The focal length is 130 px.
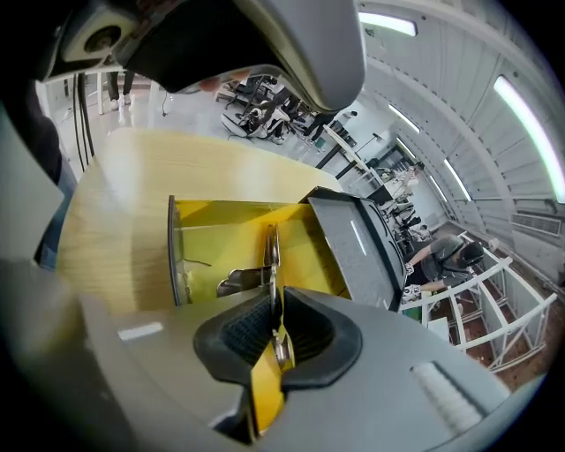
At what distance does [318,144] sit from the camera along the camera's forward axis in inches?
382.97

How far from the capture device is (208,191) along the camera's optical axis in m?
0.609

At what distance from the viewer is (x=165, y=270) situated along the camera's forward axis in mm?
358

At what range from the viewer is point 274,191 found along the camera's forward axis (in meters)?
0.896

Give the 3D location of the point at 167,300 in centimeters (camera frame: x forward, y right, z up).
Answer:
(31.7, -37.7, -25.3)

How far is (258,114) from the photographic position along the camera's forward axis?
4326 millimetres

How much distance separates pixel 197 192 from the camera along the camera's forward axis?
57.2 centimetres

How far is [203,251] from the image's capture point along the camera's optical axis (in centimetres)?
45.5

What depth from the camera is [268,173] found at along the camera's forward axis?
95.1cm

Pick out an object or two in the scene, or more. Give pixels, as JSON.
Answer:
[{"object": "yellow container", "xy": [221, 213]}]

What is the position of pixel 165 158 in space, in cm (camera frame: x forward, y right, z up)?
(53.7, -62.8, 34.4)
